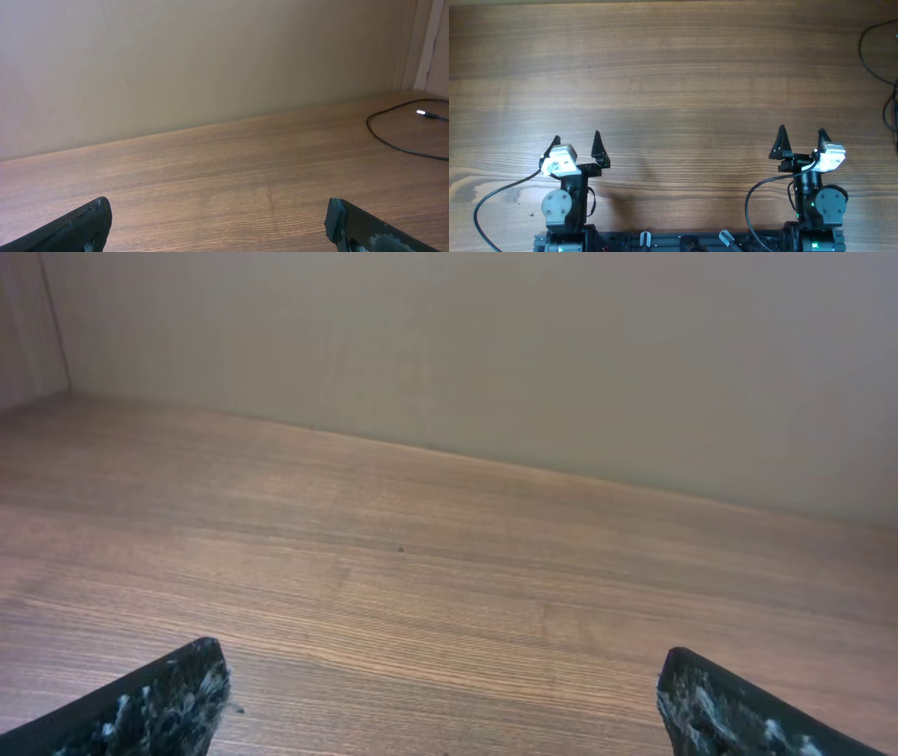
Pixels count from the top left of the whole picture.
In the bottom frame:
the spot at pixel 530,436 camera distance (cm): 62.4
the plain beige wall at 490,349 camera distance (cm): 57.0
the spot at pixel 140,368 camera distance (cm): 60.9
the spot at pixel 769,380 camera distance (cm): 56.3
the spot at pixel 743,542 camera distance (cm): 53.7
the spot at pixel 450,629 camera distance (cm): 34.2
